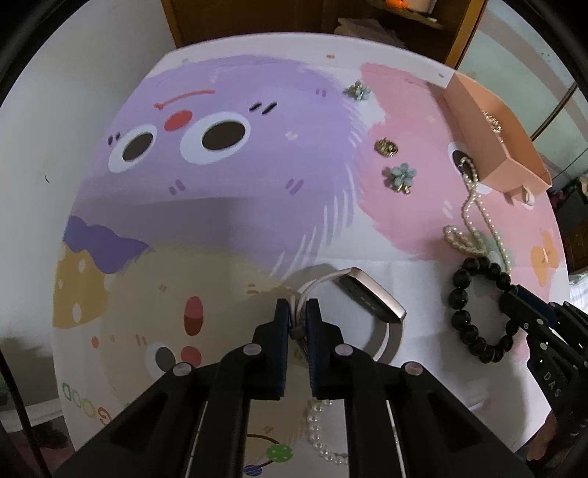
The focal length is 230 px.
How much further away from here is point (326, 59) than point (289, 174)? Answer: 63 millimeters
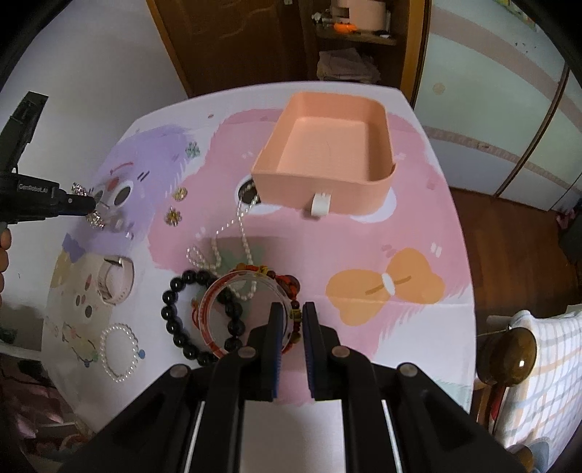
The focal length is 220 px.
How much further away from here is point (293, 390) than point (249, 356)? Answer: 79 millimeters
